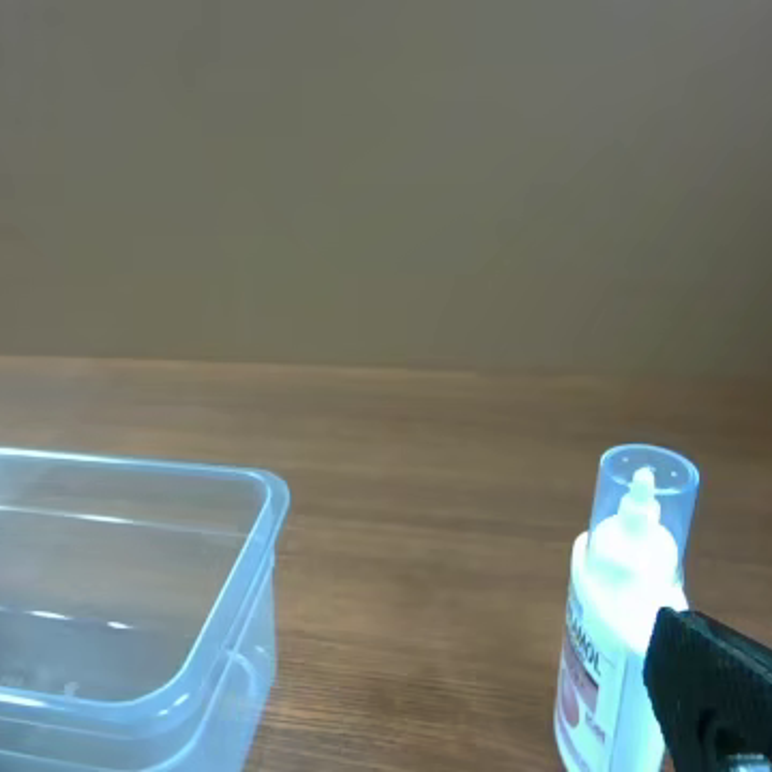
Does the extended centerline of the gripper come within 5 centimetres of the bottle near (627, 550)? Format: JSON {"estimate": false}
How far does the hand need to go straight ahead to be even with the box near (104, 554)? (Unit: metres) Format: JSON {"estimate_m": 0.200}
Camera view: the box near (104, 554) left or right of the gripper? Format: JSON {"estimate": "left"}
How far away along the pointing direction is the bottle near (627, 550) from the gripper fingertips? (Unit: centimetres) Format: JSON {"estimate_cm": 11.0}
